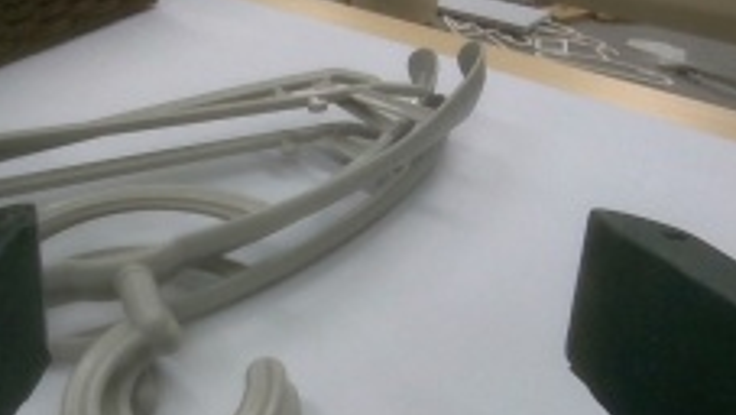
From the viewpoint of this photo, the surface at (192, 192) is 31 cm away.
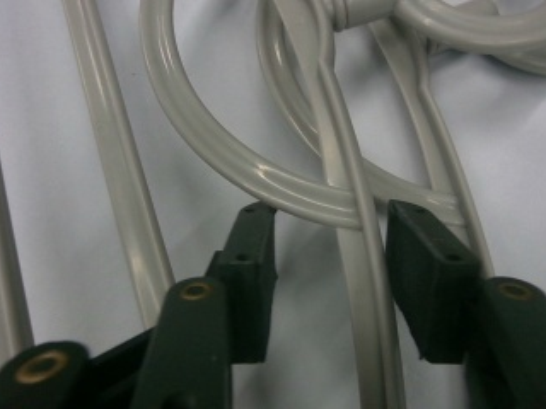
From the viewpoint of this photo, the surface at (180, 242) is 13 cm away.
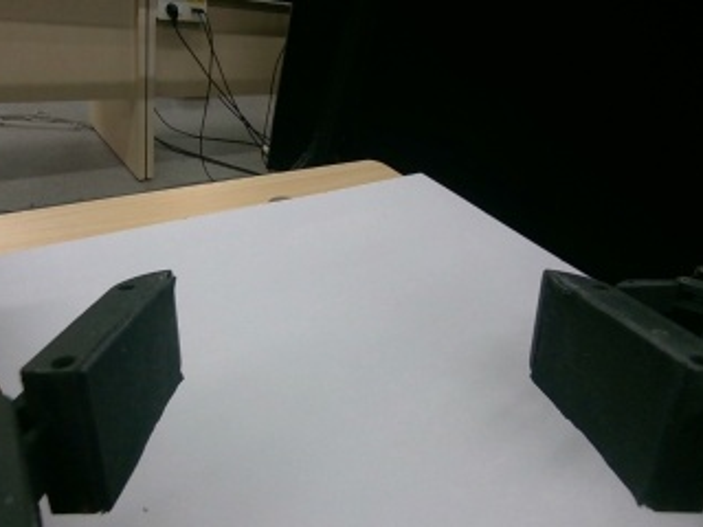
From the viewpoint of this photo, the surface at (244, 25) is 171 cm away.
